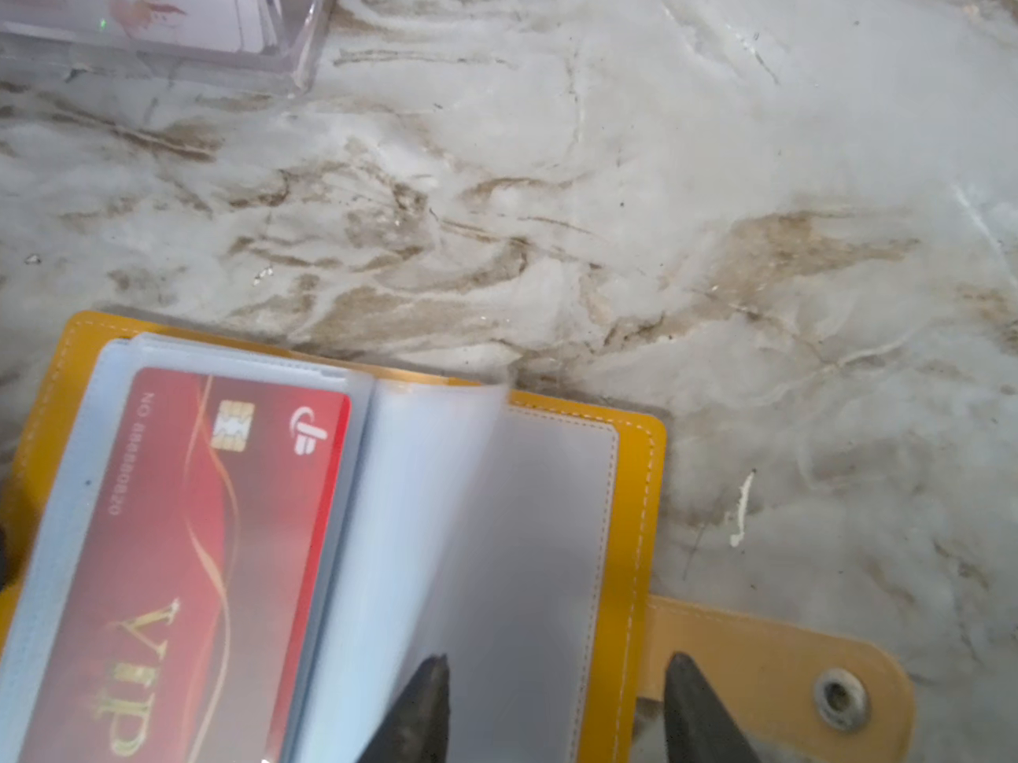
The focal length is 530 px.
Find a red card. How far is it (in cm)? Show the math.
Pixel: (181, 595)
Endpoints: (77, 570), (308, 619)
Size in the image = √((308 − 77)² + (619 − 570)²) = 236 px
Real size ≈ 5.3 cm
Depth = focal length × real size / size in the image = 530 × 5.3 / 236 = 11.9 cm
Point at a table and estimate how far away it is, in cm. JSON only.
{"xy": [875, 242], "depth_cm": 15.7}
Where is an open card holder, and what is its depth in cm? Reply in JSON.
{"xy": [639, 506], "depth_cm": 13.0}
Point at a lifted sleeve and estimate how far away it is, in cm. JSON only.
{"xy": [434, 488], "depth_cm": 12.3}
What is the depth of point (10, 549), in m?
0.12
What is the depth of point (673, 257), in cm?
15.4
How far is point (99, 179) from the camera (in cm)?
15.4
